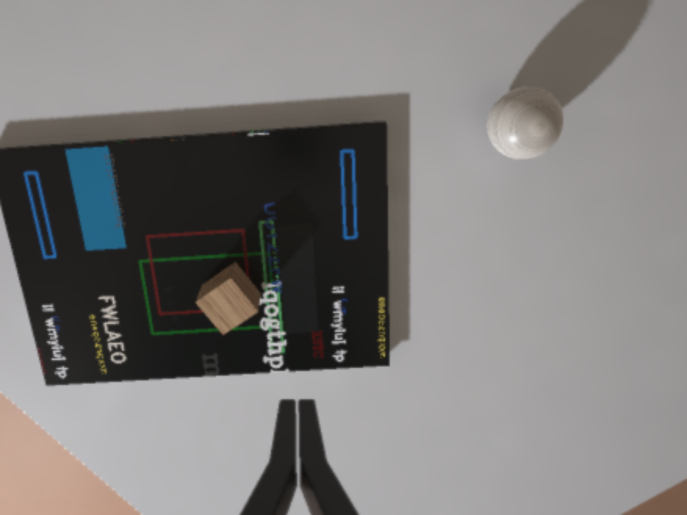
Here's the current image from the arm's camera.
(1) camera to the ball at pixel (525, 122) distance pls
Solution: 30.4cm.
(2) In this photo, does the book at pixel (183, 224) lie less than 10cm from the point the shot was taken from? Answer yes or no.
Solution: No.
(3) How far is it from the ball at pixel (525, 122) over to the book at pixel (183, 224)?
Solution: 20.4cm.
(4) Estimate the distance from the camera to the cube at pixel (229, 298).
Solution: 32.6cm.
